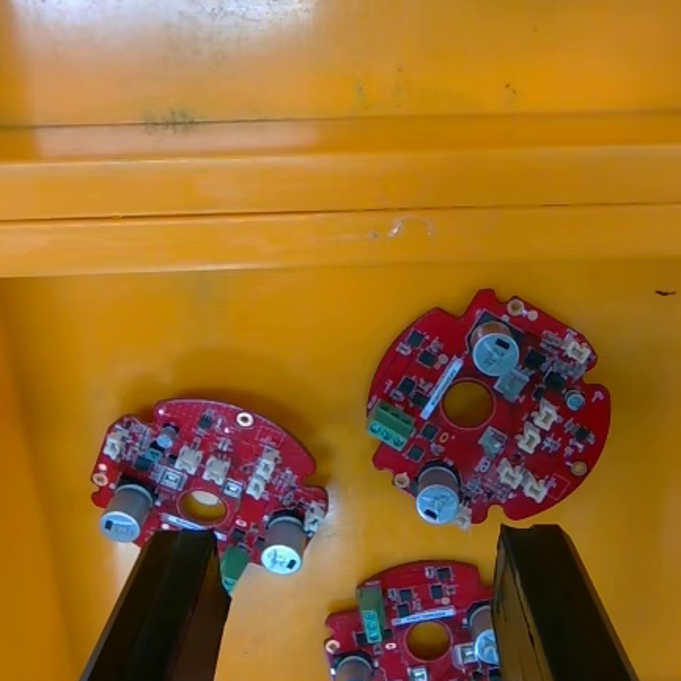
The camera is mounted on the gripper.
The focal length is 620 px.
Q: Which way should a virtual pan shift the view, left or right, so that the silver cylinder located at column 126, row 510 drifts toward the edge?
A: right
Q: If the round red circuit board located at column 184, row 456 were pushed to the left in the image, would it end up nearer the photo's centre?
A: no
